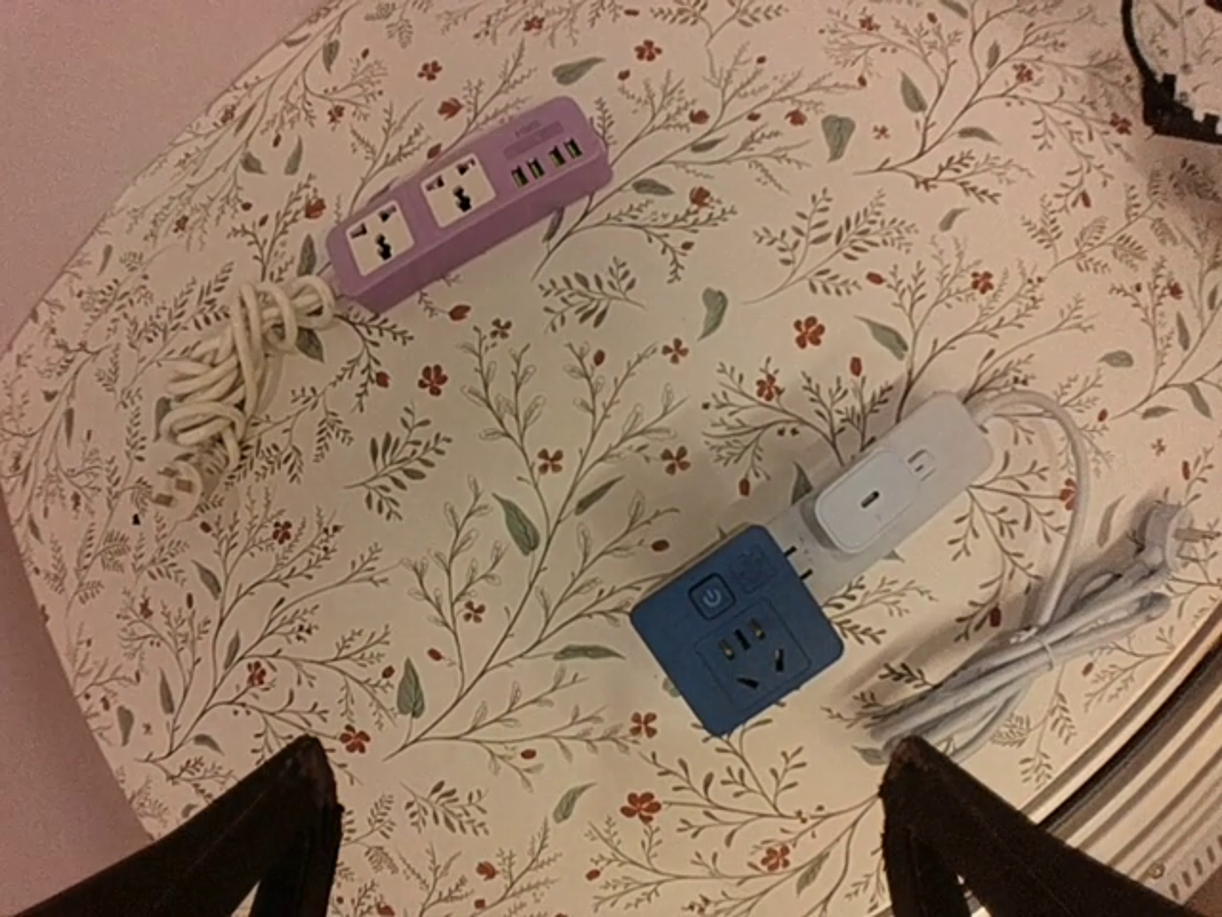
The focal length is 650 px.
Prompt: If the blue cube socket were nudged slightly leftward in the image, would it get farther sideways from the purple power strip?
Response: No

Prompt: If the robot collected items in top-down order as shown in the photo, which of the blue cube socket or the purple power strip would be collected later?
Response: The blue cube socket

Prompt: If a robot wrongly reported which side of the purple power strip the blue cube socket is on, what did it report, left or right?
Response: Left

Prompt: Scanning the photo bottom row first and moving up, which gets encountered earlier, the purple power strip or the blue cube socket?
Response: The blue cube socket

